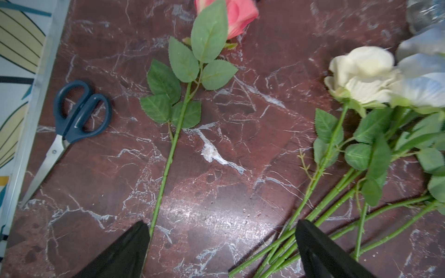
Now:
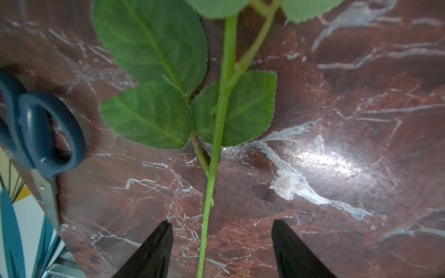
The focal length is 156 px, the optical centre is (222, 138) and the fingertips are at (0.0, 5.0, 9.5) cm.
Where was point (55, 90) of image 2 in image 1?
[108, 96]
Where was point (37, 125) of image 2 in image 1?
[89, 109]
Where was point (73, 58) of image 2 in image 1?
[125, 86]
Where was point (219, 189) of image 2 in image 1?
[176, 155]
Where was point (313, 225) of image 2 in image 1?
[222, 179]
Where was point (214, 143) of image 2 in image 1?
[178, 125]
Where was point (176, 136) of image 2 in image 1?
[164, 116]
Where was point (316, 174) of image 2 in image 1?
[220, 147]
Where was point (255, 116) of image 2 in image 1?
[195, 116]
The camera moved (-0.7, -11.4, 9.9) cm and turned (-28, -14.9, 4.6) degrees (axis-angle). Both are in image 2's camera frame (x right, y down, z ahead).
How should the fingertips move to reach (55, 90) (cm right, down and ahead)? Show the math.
In image 1: (108, 96)
Lens distortion: small
Corrected for the turn = (108, 96) rotated by (28, 14.9, -4.6) degrees = (135, 20)
Disparity in x = 135 - 55 = 80 px
Pixels from centre = 135 - 222 = -87 px
Depth = (focal length * move right - pixels from centre * move ahead) / disparity = (156 * (-0.7) - (-87) * 9.9) / 80 = (-109.2 - (-861.3)) / 80 = 752.1 / 80 = 9.4 cm
Right of the camera ~ -10.1 cm
Down from the camera ~ -2.7 cm
Offset = (right, down, depth) - fingertips = (-10.1, -2.7, 9.4) - (0.0, 5.0, 9.5) = (-10.1, -7.7, -0.1) cm
Between the fingers? no
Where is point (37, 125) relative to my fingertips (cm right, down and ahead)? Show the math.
In image 1: (89, 109)
Lens distortion: small
Corrected for the turn = (89, 109) rotated by (28, 14.9, -4.6) degrees = (125, 40)
Disparity in x = 125 - 37 = 88 px
Pixels from centre = 125 - 222 = -97 px
Depth = (focal length * move right - pixels from centre * move ahead) / disparity = (156 * (-0.7) - (-97) * 9.9) / 88 = (-109.2 - (-960.3)) / 88 = 851.1 / 88 = 9.7 cm
Right of the camera = (x - centre x) * depth / focal length = (37 - 222) * 9.7 / 156 = -11.5 cm
Down from the camera = (y - centre y) * depth / focal length = (125 - 138) * 9.7 / 156 = -0.8 cm
Offset = (right, down, depth) - fingertips = (-11.5, -0.8, 9.7) - (0.0, 5.0, 9.5) = (-11.5, -5.8, 0.2) cm
Between the fingers? no
